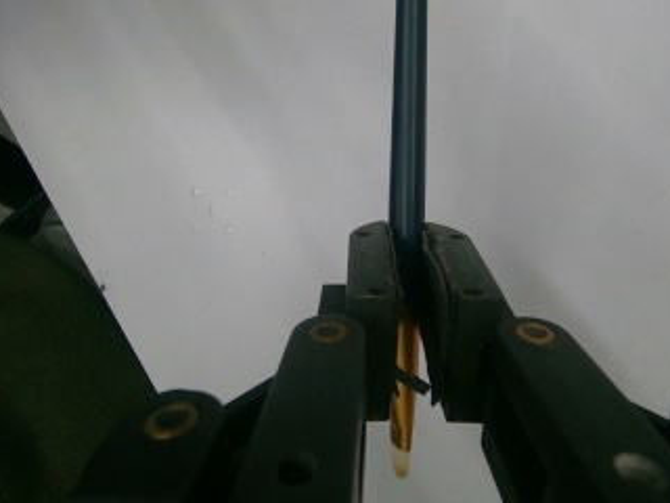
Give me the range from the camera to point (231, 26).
196 mm

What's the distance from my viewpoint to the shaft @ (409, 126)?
84 mm

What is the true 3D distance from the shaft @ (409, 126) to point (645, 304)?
112 mm

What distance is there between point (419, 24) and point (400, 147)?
23 mm

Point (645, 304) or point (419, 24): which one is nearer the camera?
Point (419, 24)

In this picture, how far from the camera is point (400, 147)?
86 mm

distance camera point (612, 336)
141 mm

